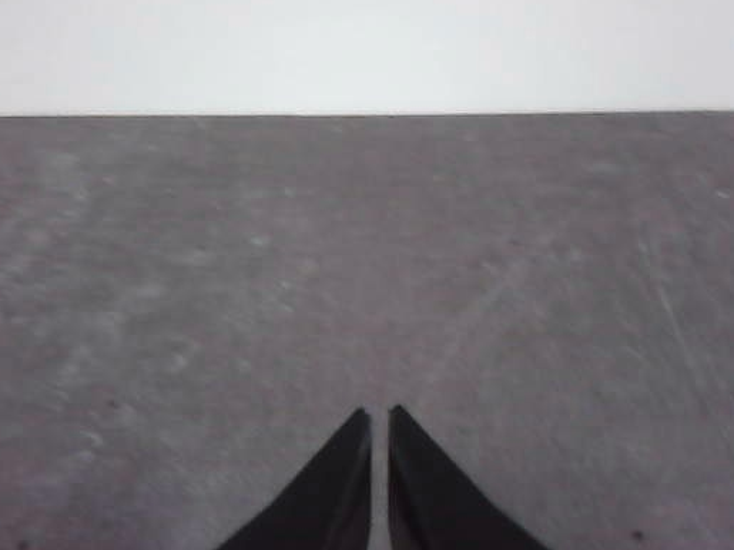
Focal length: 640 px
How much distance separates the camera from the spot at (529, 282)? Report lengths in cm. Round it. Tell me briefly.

Around 43 centimetres.

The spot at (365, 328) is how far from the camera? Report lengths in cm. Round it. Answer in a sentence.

I'd say 39 centimetres.

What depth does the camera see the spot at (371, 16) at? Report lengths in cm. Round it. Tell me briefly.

Close to 65 centimetres.

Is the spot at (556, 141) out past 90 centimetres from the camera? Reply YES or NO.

NO

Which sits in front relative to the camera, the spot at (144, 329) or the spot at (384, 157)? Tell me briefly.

The spot at (144, 329), I think.

